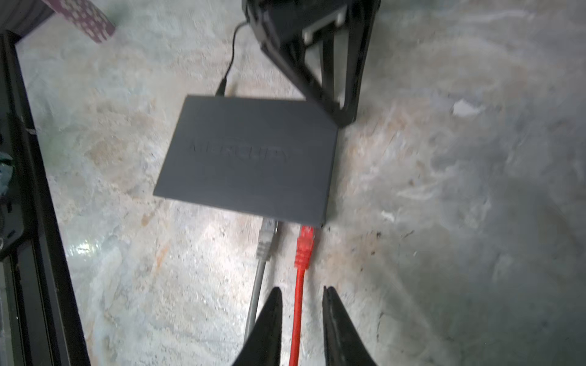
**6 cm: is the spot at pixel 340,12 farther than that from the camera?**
yep

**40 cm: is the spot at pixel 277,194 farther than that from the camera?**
nope

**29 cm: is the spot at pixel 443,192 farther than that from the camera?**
nope

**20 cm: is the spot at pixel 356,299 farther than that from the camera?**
nope

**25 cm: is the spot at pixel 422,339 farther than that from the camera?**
nope

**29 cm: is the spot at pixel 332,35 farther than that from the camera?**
nope

